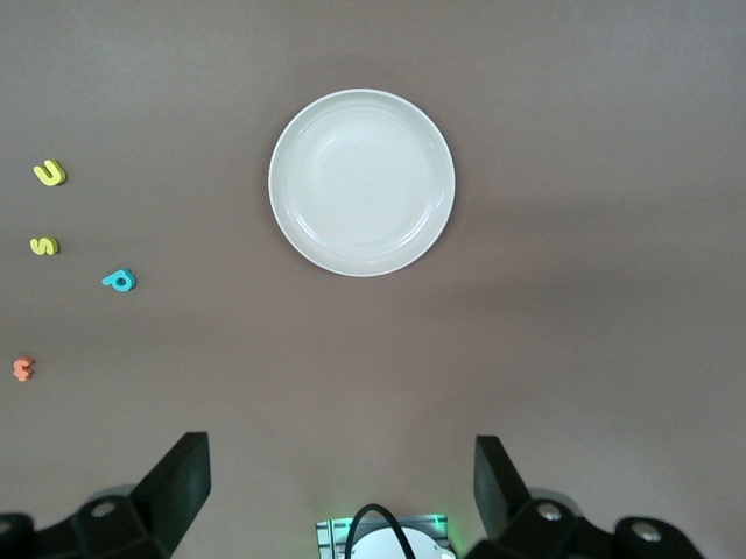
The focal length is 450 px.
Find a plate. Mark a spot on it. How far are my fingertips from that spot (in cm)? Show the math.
Where the fingertips would meet: at (346, 445), depth: about 16.4 cm
Plate: at (364, 177), depth: about 49.7 cm
Forward = object depth - fingertip depth = 49.7 - 16.4 = 33.3 cm
Right of the fingertips: about -0.2 cm
Down from the fingertips: about -17.4 cm
Distance = sqrt(forward^2 + right^2 + down^2) = sqrt(33.3^2 + (-0.2)^2 + (-17.4)^2) = 37.6 cm
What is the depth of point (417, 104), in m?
0.477
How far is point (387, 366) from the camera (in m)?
0.583
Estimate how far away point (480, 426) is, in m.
0.620
